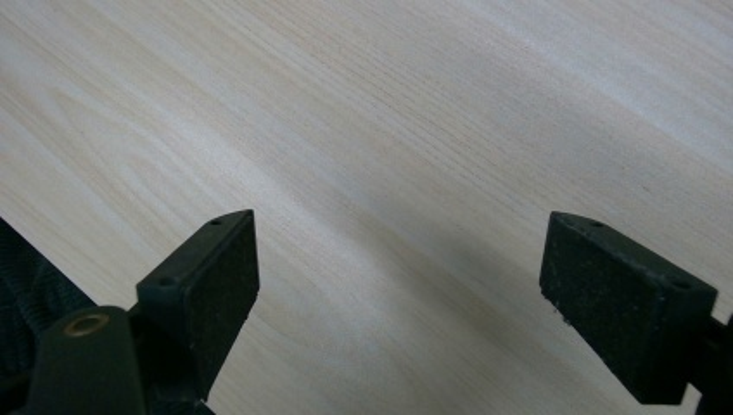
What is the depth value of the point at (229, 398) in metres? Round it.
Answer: 0.16 m
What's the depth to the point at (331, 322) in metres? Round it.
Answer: 0.15 m
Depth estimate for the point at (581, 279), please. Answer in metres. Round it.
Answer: 0.08 m
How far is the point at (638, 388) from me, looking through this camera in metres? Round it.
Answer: 0.07 m
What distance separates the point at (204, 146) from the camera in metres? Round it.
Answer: 0.16 m
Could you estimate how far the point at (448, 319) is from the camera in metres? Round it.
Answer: 0.14 m
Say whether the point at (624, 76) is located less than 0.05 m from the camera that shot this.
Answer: no
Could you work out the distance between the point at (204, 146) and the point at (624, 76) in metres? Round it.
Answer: 0.16 m
